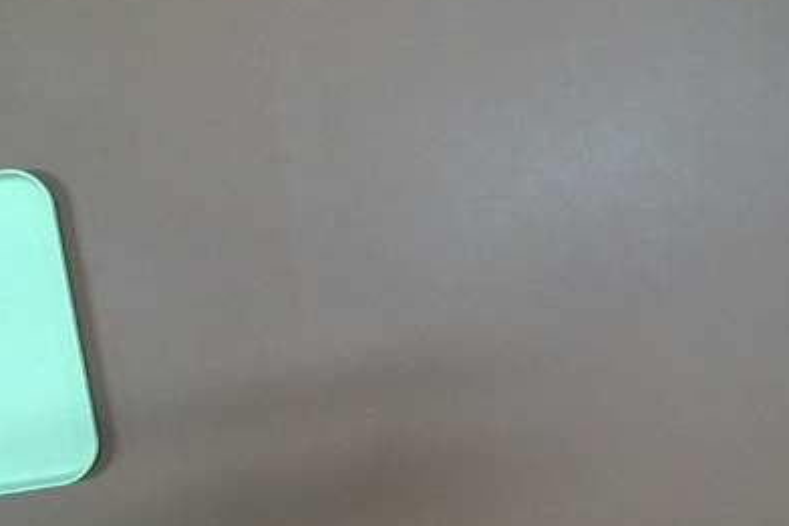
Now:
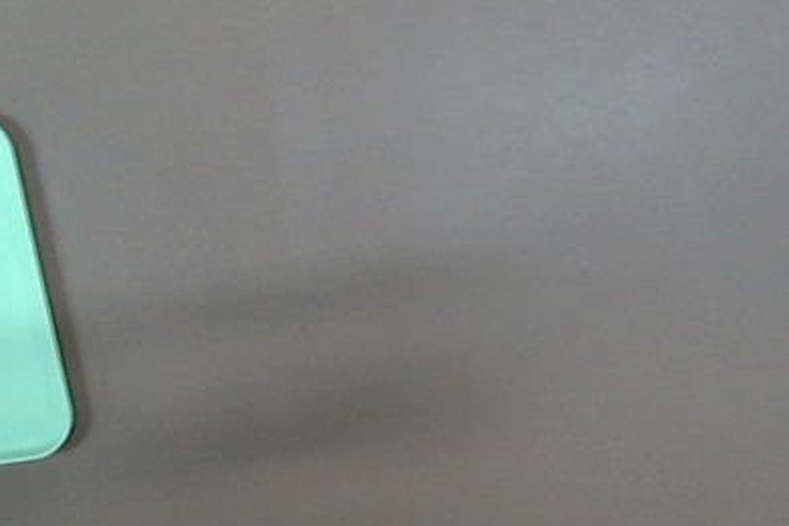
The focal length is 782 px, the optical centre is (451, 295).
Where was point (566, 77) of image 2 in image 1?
[544, 137]
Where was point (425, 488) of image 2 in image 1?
[421, 513]
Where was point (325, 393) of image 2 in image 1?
[328, 423]
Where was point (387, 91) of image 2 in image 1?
[386, 150]
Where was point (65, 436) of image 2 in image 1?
[91, 464]
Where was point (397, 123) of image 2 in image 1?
[395, 178]
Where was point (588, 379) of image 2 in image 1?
[570, 409]
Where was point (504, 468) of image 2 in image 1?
[493, 493]
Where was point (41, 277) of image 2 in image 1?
[72, 317]
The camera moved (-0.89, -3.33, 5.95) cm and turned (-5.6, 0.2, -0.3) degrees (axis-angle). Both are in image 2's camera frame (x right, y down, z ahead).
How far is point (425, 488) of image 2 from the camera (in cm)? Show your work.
Same point in image 1: (421, 513)
Lens distortion: small
Without the rotation = (421, 513) rotated by (5.6, -0.2, 0.3) degrees = (418, 432)
Disparity in y = 432 - 488 = -56 px
Pixels from centre = 432 - 295 = 137 px
Depth = (focal length * move down - pixels from centre * move ahead) / disparity = (782 * (-3.33) - 137 * 5.95) / (-56) = (-2604.06 - 815.15) / (-56) = -3419.21 / (-56) = 61.1 cm
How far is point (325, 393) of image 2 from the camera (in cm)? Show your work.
Same point in image 1: (328, 423)
Lens distortion: small
Without the rotation = (328, 423) rotated by (5.6, -0.2, 0.3) degrees = (326, 345)
Disparity in y = 345 - 393 = -48 px
Pixels from centre = 345 - 295 = 50 px
Depth = (focal length * move down - pixels from centre * move ahead) / disparity = (782 * (-3.33) - 50 * 5.95) / (-48) = (-2604.06 - 297.5) / (-48) = -2901.56 / (-48) = 60.4 cm
